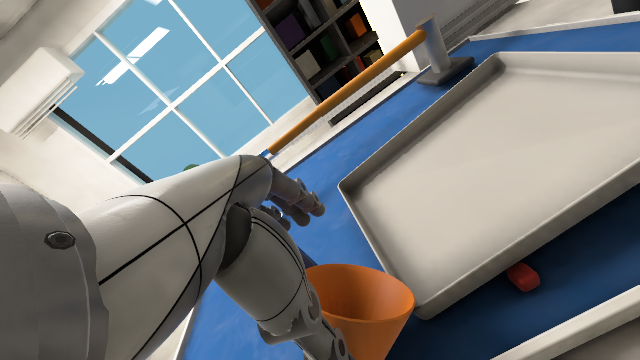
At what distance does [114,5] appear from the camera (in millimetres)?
2286

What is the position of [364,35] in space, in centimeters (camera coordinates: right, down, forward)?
(47.2, -153.3, 243.8)

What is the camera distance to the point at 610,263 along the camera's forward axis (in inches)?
6.56

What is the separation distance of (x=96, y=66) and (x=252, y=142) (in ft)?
6.548

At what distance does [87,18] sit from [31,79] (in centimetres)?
82.8

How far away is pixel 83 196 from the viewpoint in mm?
3082

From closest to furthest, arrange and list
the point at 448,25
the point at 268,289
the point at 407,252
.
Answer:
the point at 268,289 → the point at 407,252 → the point at 448,25

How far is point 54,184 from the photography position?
2.955 m

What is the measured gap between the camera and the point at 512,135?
261mm

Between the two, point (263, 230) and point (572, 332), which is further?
point (572, 332)

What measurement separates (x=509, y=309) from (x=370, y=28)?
2803 mm

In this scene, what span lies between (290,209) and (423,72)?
583 millimetres

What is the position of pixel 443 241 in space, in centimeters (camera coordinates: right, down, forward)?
(12.8, 6.4, 23.8)

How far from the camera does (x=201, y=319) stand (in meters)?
0.407

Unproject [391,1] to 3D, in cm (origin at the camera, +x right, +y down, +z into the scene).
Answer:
(17.6, -43.8, 56.4)

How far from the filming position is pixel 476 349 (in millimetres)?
175

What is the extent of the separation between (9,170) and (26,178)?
0.168 meters

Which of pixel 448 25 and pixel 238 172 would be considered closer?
pixel 238 172

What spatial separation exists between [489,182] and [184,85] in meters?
3.582

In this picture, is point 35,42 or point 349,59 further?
point 35,42

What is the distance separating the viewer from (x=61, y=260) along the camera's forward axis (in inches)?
1.55

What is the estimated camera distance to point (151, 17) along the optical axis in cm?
263.8

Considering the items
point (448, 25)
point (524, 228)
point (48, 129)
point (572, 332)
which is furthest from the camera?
point (48, 129)
